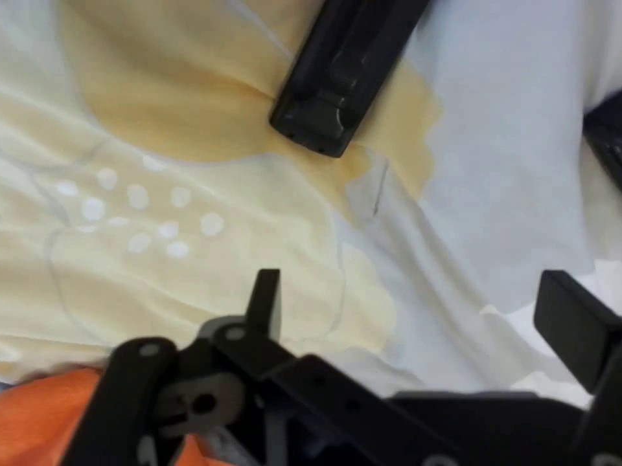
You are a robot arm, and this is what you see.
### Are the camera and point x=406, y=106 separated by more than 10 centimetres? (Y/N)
Y

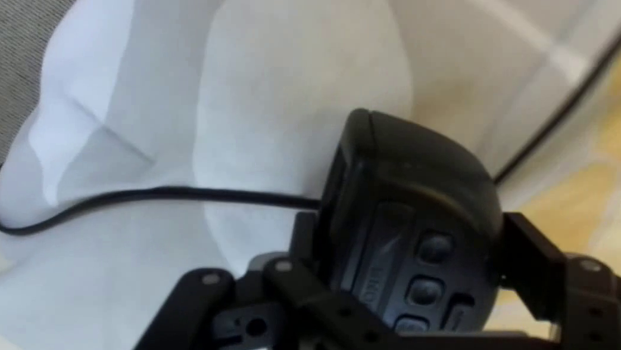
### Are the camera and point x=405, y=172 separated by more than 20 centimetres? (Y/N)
N

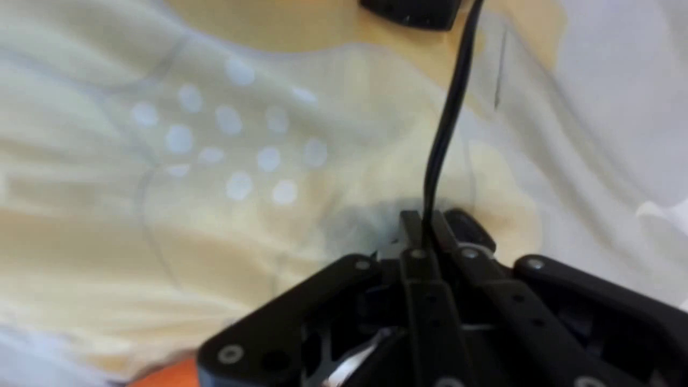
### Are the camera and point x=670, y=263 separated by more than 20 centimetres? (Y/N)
Y

